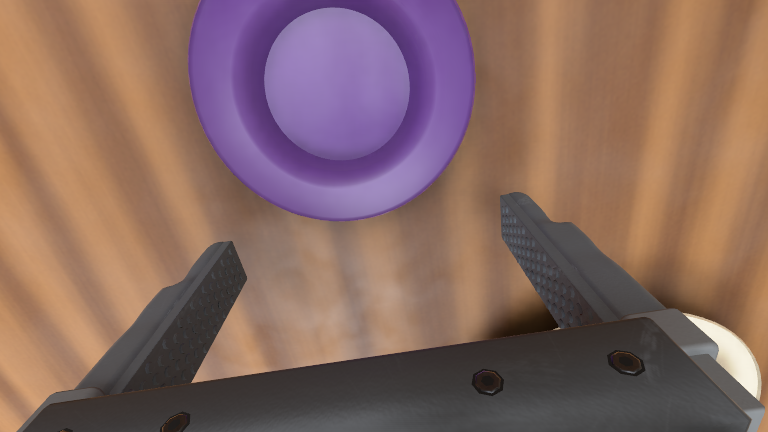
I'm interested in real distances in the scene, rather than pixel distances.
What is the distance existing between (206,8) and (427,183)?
9.5 centimetres

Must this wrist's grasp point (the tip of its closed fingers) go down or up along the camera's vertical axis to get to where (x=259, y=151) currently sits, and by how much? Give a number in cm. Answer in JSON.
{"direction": "up", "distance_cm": 3.4}

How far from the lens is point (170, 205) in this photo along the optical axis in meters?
0.17

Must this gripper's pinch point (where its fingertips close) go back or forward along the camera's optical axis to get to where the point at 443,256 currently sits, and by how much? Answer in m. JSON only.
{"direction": "forward", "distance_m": 0.027}

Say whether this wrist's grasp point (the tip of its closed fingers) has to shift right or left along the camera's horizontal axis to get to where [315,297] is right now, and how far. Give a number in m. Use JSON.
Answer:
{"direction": "left", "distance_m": 0.029}

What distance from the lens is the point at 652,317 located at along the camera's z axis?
0.07 meters

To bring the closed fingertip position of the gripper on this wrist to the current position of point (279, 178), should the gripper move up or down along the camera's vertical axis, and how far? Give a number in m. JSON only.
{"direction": "up", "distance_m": 0.024}

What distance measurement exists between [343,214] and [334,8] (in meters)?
0.08

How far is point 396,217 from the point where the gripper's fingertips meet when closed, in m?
0.02

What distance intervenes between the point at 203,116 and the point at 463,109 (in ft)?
0.31

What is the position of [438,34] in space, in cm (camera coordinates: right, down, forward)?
(1.8, -6.1, 12.2)

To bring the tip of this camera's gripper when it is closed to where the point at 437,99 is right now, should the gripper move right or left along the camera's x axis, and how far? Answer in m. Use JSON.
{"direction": "right", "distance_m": 0.026}

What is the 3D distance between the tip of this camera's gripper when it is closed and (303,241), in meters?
0.04

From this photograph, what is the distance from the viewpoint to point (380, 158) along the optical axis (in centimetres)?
14.7

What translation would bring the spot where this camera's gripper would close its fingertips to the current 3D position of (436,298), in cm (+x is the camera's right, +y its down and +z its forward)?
(3.4, 3.4, 3.8)

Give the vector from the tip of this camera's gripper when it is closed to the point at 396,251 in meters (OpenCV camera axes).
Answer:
(0.013, 0.008, 0.025)

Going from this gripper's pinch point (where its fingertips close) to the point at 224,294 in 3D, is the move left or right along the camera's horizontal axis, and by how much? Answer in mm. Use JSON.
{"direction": "left", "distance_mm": 53}

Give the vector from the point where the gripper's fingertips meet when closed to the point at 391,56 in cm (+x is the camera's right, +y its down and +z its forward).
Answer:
(1.0, -6.9, -1.7)

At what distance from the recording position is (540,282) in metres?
0.11

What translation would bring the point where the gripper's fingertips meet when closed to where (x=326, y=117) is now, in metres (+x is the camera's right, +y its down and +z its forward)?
(-0.016, -0.049, -0.008)
